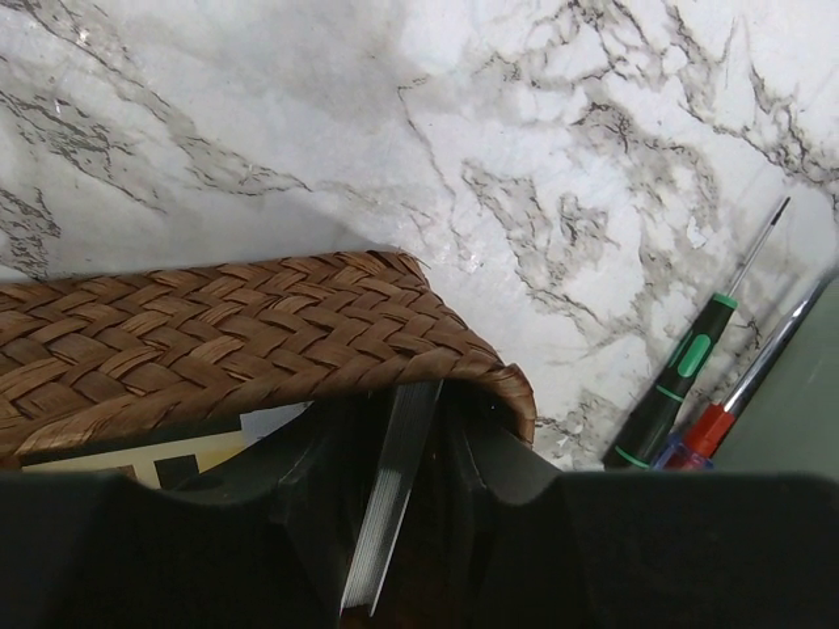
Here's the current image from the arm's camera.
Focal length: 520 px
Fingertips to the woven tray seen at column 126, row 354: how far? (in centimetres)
~7.0 cm

